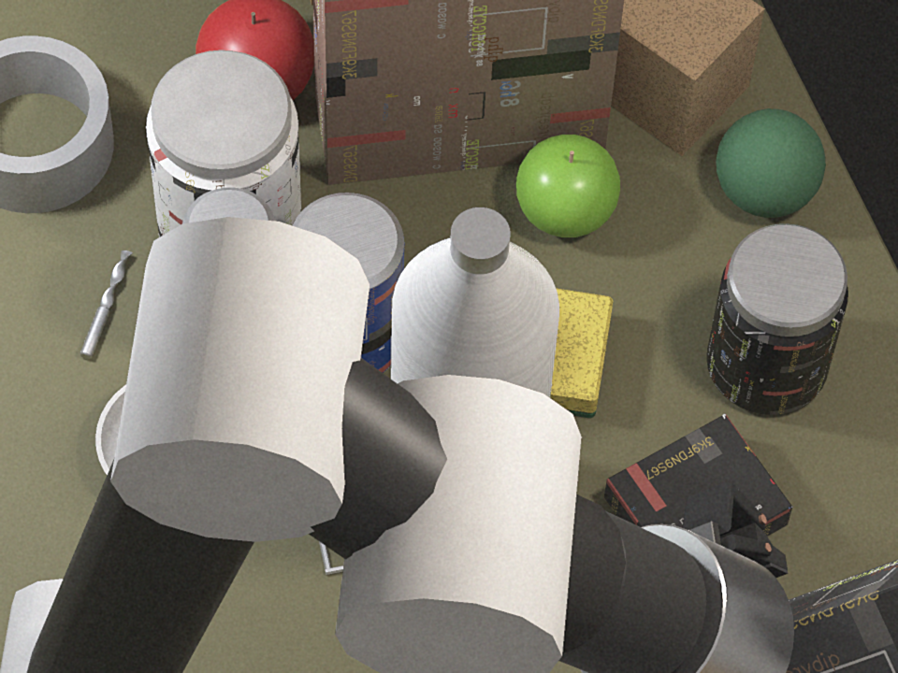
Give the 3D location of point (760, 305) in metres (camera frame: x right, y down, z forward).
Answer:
(0.177, -0.018, 1.820)

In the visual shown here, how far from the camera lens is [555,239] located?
1967 millimetres

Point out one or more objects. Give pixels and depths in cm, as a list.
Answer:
- box [684,64]: 192.4 cm
- ball [771,163]: 192.4 cm

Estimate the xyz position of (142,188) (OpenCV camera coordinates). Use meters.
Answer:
(-0.189, -0.092, 1.978)

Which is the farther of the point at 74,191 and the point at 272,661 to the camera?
the point at 74,191

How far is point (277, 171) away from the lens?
1849mm

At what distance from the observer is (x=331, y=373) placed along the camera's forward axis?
1289 mm

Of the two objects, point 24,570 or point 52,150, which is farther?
point 52,150

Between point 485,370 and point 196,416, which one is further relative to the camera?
point 485,370

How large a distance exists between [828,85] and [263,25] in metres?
0.860

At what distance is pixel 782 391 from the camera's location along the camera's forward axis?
188.0cm

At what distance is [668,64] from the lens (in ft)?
6.322

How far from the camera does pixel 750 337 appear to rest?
1835mm

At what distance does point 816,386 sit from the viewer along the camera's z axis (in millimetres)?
1897

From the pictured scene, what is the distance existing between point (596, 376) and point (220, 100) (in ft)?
0.904

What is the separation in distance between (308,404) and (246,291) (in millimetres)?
53

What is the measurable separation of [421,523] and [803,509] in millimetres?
626

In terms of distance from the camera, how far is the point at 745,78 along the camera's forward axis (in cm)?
200.5
